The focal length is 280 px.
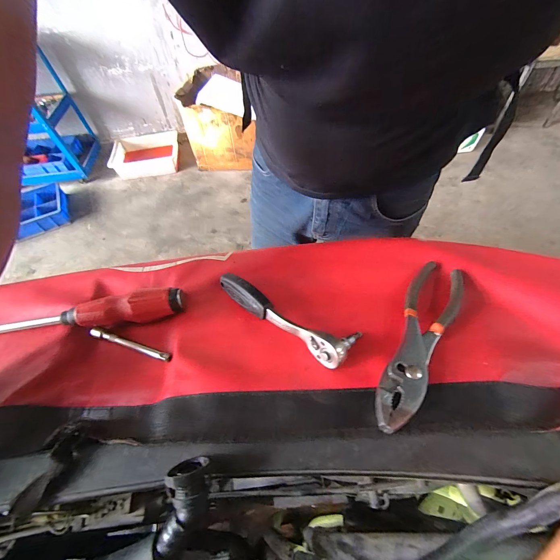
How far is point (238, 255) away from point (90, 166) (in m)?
2.270

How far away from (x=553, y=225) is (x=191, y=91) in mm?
2203

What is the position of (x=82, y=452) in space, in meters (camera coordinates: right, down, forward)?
(-0.148, 0.130, 0.214)

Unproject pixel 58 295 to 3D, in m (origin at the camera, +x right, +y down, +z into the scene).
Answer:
(-0.257, 0.018, 0.330)

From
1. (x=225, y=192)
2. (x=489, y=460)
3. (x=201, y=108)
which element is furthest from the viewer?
(x=225, y=192)

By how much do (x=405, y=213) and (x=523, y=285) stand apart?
0.205 m

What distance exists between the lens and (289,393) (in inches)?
9.25

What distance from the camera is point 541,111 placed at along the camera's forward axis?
6.634 ft

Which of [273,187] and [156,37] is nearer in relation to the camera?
[273,187]

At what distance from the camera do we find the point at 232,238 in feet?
5.212

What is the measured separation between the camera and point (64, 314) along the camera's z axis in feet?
0.980

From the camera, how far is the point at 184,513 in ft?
0.586

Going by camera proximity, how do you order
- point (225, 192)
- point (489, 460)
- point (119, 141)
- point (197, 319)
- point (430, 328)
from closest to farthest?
point (489, 460) < point (430, 328) < point (197, 319) < point (225, 192) < point (119, 141)

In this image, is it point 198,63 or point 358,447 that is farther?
point 198,63

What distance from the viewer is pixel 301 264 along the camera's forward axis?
0.357 metres

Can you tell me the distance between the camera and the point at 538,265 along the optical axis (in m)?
0.331

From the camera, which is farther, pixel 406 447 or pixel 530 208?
pixel 530 208

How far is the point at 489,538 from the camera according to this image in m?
0.200

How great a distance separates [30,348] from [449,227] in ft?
5.771

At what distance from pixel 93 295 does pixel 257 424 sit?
248mm

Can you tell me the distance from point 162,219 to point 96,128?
1.058 meters

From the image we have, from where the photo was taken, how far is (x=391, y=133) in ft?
1.016

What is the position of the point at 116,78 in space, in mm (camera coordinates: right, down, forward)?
(-1083, -1334, 1887)
